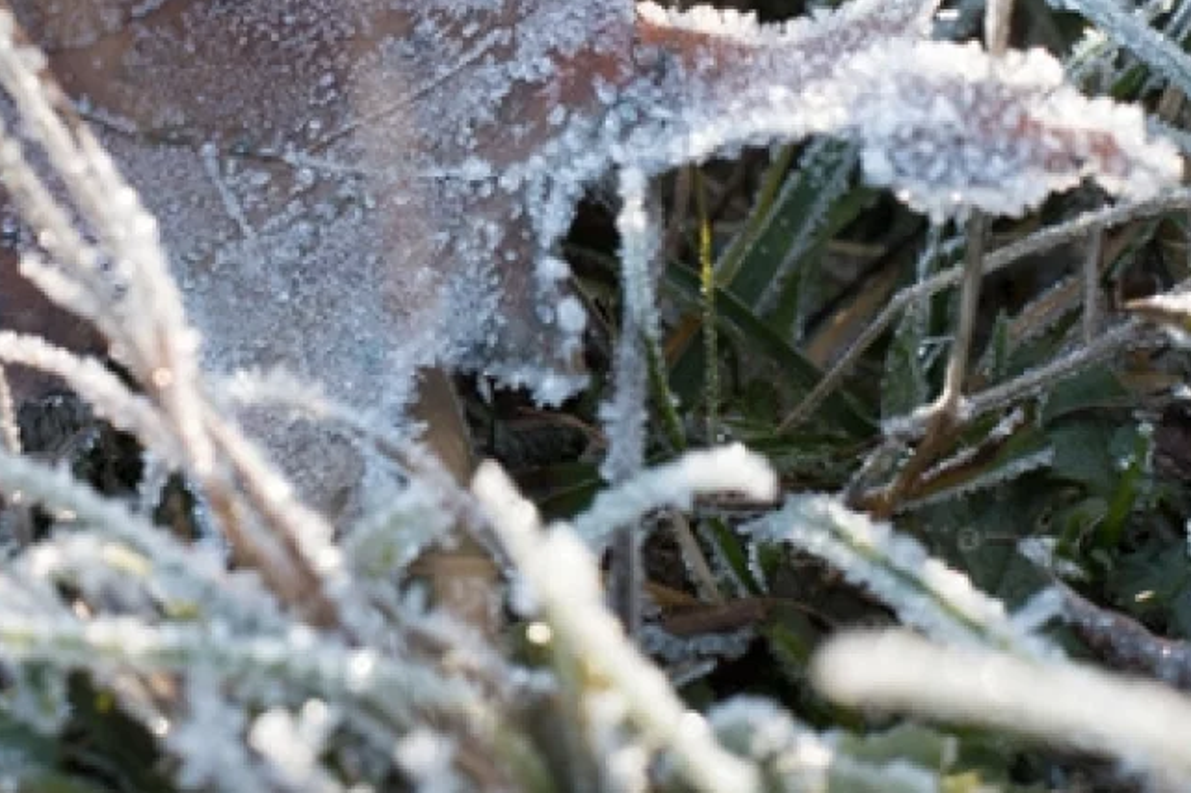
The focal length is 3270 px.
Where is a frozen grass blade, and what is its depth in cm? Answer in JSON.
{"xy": [903, 578], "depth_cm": 20.6}
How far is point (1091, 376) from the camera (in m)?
0.230
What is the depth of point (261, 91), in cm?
24.0
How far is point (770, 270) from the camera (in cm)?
24.5
